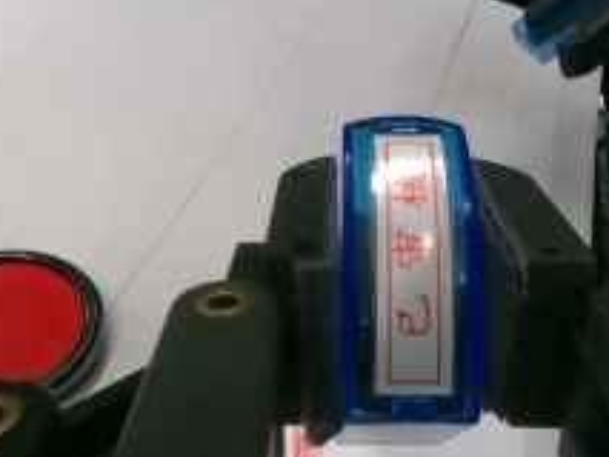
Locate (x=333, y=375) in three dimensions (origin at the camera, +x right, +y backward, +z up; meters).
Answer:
(0.004, -0.092, -0.022)

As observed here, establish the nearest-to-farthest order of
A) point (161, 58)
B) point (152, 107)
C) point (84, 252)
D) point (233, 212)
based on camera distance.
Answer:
point (84, 252) → point (233, 212) → point (152, 107) → point (161, 58)

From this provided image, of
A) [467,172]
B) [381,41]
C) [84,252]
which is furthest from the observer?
[381,41]

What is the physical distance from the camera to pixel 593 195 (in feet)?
1.164

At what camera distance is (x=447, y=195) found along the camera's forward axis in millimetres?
102

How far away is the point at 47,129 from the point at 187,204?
0.080 m

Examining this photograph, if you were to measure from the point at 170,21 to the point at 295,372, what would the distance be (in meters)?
0.345

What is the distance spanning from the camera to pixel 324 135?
13.71 inches

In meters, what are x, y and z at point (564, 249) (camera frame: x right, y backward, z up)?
(0.037, -0.084, -0.003)

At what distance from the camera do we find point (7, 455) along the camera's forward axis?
5.8 centimetres

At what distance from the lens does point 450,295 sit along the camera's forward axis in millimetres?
97

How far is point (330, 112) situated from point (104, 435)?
304 mm

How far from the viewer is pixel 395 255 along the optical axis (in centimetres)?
9.9

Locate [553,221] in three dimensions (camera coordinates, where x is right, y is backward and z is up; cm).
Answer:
(3.8, -9.3, 0.1)

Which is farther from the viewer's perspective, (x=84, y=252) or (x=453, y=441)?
(x=84, y=252)

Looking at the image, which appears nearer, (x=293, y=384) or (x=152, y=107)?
(x=293, y=384)

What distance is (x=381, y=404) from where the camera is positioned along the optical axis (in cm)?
9.8

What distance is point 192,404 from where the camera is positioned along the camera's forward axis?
63 millimetres

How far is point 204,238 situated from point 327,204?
193 mm

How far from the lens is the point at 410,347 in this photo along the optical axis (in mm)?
97

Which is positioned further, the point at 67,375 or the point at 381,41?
the point at 381,41

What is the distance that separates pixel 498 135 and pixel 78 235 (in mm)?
245
